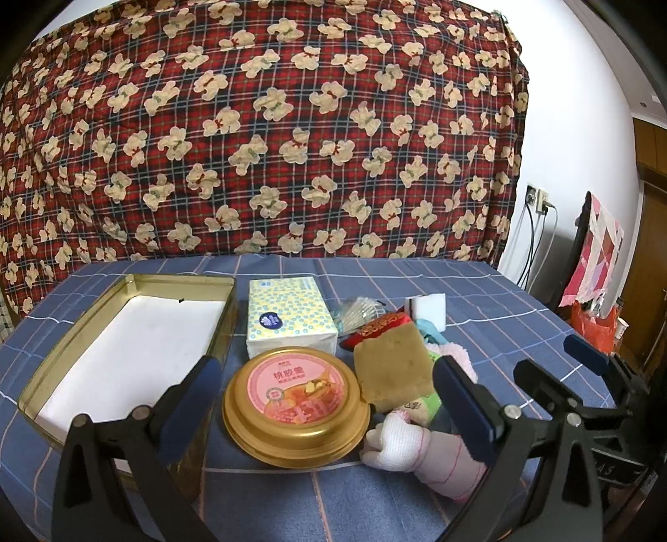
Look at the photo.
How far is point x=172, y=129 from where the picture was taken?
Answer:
367 millimeters
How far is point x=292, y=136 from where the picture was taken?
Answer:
440 millimeters
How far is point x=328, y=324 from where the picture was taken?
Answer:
262 millimeters
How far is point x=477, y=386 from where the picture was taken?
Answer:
79 millimeters
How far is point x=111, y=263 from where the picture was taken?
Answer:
457 millimeters
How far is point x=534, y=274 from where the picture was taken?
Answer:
724 millimeters
